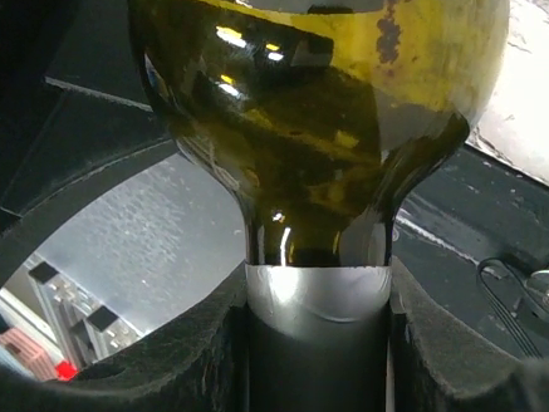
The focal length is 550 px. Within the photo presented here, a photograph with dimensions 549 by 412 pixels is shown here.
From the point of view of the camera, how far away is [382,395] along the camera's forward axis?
3.54 inches

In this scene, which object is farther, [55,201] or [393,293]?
[55,201]

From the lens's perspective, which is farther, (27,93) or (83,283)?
(83,283)

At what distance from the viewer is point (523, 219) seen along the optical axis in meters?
0.253

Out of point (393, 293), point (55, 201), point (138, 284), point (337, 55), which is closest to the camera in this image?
point (337, 55)

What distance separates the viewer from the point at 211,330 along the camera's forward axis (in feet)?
0.298

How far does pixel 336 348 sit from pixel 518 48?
0.546 feet

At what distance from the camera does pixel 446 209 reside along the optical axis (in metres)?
0.282

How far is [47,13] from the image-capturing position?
0.524 ft

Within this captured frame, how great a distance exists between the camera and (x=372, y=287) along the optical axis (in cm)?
9.9

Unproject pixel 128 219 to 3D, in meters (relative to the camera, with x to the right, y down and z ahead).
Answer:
(-0.136, 0.012, 0.543)

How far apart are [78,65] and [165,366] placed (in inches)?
4.05

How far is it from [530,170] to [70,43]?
0.628 ft

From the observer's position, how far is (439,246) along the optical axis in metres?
0.296

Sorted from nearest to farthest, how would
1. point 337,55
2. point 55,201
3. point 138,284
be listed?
point 337,55
point 55,201
point 138,284

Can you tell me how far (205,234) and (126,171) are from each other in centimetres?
31.6

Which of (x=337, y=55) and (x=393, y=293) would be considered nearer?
(x=337, y=55)

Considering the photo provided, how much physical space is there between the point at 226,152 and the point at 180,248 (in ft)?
1.391

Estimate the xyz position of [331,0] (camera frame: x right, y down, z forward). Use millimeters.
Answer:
(8, -30, 78)

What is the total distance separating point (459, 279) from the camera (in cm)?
29.9

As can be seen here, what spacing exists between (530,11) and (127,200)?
0.403 metres

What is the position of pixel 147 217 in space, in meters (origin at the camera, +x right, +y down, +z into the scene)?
(-0.113, 0.011, 0.514)

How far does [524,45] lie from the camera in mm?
205
